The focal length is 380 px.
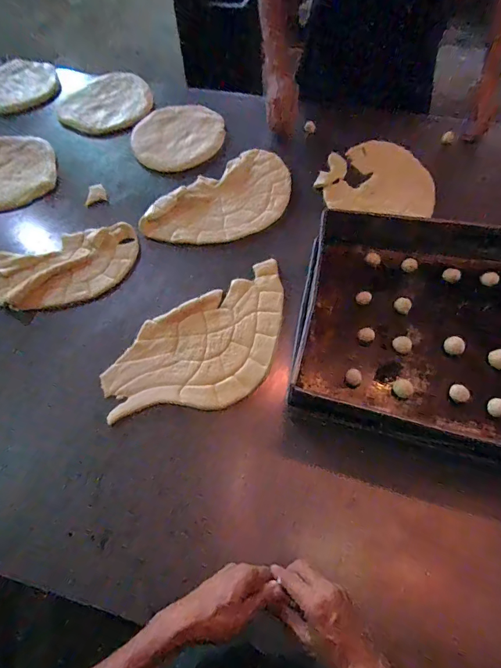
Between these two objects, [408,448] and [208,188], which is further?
[208,188]

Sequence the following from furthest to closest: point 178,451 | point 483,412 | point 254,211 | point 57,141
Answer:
1. point 57,141
2. point 254,211
3. point 178,451
4. point 483,412

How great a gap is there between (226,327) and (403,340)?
1.038 ft

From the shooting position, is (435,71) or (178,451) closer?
(178,451)

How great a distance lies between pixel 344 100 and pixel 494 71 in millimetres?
349

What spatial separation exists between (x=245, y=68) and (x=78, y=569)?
1839mm

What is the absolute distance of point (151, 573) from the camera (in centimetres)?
55.2

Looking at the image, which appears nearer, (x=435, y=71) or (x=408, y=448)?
(x=408, y=448)

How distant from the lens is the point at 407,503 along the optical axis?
1.879 feet

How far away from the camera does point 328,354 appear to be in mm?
620

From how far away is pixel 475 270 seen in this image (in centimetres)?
66.0

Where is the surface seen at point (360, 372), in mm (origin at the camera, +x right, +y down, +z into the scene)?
(174, 61, 596)

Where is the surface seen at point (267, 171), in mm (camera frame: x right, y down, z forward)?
(43, -405, 938)

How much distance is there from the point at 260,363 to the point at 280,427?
128mm

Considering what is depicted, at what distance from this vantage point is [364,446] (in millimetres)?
584

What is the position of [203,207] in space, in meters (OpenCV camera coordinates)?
(-0.109, -0.294, 0.878)

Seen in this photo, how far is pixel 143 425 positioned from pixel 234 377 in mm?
178

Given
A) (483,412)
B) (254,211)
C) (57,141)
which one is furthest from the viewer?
(57,141)

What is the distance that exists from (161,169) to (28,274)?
16.51 inches

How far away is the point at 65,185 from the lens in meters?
0.98

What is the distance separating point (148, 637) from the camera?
14.97 inches

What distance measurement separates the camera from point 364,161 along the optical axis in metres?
0.94

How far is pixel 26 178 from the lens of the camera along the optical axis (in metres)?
0.99
